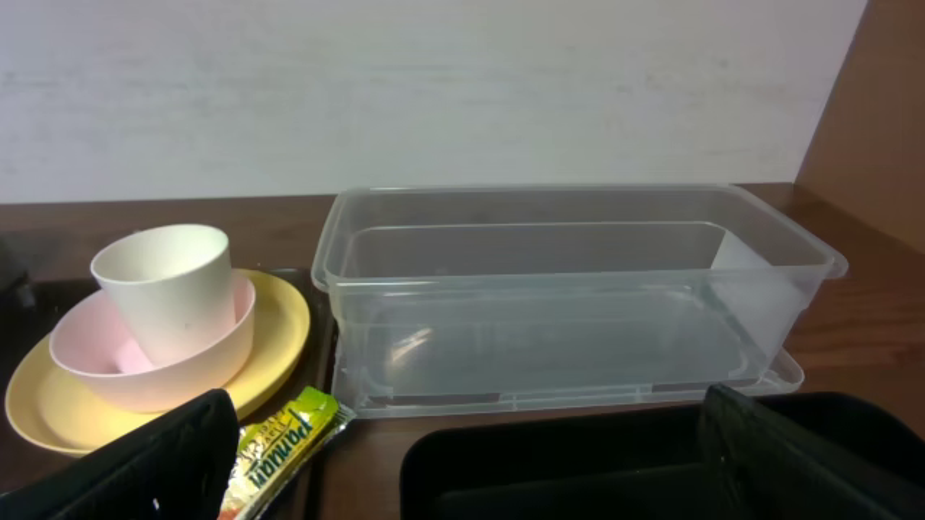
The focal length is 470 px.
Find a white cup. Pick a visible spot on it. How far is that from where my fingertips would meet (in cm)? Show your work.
Where the fingertips would meet: pixel (456, 429), depth ≈ 9.5 cm
White cup: pixel (168, 304), depth ≈ 28.4 cm
Ahead = object depth - fingertip depth = 28.4 - 9.5 = 18.9 cm
Right of the fingertips ≈ -17.7 cm
Down from the fingertips ≈ -0.6 cm
Distance = sqrt(ahead^2 + right^2 + down^2) = sqrt(18.9^2 + (-17.7)^2 + (-0.6)^2) = 25.9 cm
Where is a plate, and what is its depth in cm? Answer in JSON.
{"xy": [59, 416], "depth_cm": 28.7}
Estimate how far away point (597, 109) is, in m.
0.582
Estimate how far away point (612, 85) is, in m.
0.569
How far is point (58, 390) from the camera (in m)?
0.301
